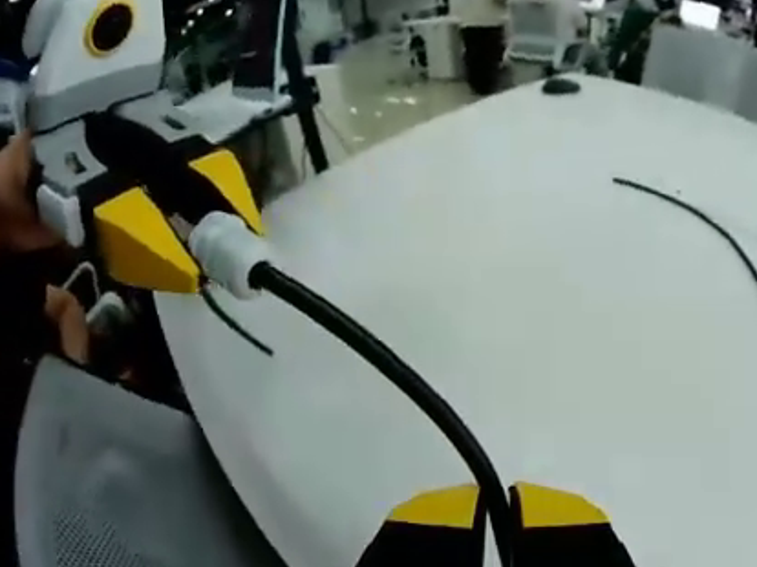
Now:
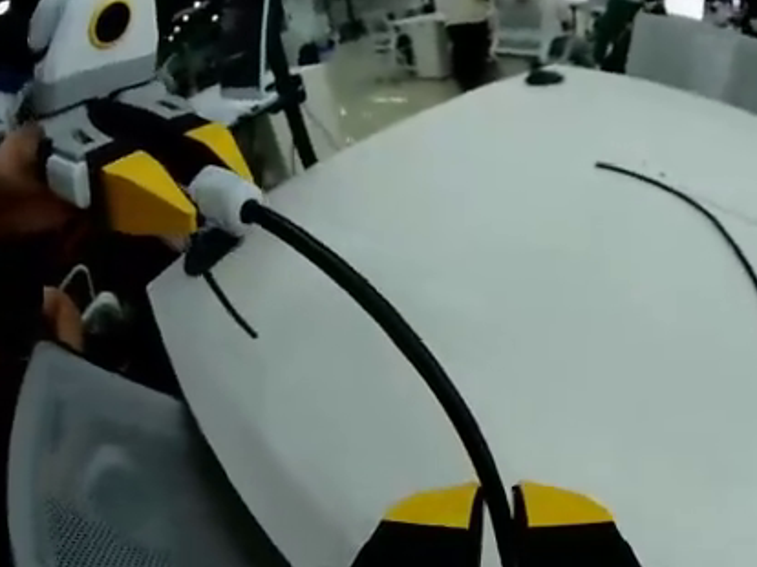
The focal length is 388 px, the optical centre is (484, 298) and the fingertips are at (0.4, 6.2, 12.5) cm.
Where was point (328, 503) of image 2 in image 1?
[325, 518]
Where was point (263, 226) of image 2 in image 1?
[271, 291]
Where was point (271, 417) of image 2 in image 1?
[282, 438]
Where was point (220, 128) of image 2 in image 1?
[227, 154]
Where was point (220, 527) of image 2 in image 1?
[224, 532]
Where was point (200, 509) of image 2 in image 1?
[205, 514]
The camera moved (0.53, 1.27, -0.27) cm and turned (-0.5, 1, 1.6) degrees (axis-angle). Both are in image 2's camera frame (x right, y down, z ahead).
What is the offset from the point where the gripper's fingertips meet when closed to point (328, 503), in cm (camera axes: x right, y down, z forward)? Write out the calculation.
Match in image 1: (325, 518)
Lens distortion: too large to triangulate
Estimated depth ~ 22.0 cm
Right of the camera ~ -10.6 cm
Down from the camera ~ 13.9 cm
From the fingertips = (right, down, depth) - fingertips = (-10.6, 13.9, 22.0) - (0.4, 6.2, 12.5) = (-11.0, 7.7, 9.5) cm
Between the fingers? no
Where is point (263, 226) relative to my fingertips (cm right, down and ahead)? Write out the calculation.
Match in image 1: (271, 291)
Lens distortion: too large to triangulate
Estimated depth ~ 10.4 cm
Right of the camera ~ -6.8 cm
Down from the camera ~ -2.2 cm
From the fingertips = (right, down, depth) - fingertips = (-6.8, -2.2, 10.4) - (0.4, 6.2, 12.5) = (-7.2, -8.4, -2.1) cm
Between the fingers? no
